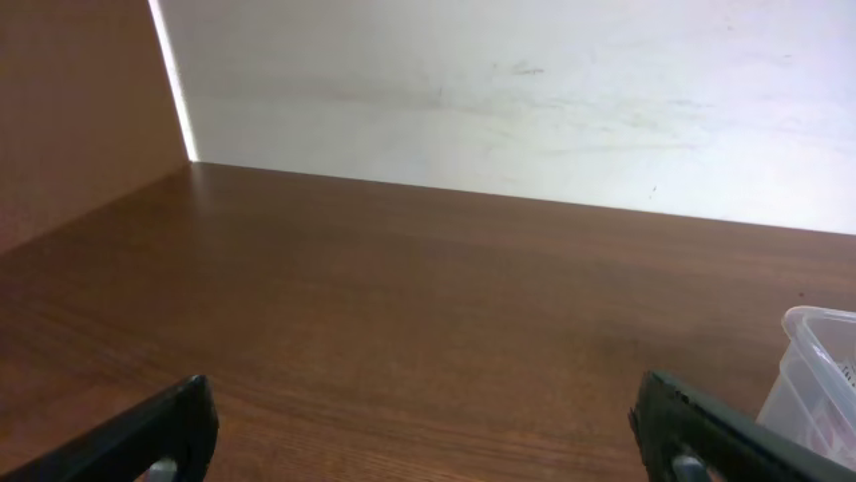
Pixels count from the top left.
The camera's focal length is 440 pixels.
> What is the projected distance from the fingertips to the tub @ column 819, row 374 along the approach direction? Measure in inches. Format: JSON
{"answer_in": 3.8}
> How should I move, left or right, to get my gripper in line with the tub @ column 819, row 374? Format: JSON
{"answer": "right"}
